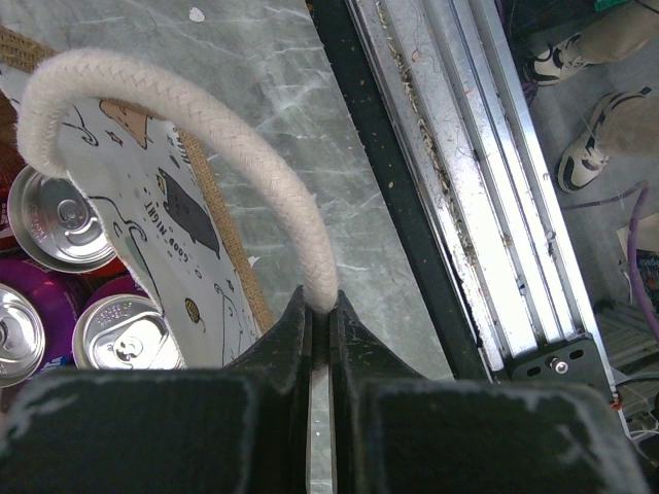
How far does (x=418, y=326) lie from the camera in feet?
1.019

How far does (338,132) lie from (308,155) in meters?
0.027

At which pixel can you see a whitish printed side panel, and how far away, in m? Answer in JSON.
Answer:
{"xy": [155, 206], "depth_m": 0.178}

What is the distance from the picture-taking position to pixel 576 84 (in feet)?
3.409

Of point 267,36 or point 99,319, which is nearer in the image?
point 99,319

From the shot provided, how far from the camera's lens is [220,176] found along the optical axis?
0.290 meters

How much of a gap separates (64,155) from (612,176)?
129.3cm

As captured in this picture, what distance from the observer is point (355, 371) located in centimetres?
8.5

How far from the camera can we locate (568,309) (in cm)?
30.9

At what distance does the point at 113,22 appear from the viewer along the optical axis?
274 mm

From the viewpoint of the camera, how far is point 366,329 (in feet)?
0.368

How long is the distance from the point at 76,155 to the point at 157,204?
0.163 feet

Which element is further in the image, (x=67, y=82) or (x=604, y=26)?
(x=604, y=26)

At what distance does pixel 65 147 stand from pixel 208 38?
7.37 inches

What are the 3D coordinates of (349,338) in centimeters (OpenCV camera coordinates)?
(0.6, 2.3, 10.6)

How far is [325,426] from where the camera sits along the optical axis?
1.055 ft

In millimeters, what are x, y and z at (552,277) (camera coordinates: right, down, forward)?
(171, 21, 305)

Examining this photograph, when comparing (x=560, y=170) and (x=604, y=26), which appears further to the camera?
(x=560, y=170)
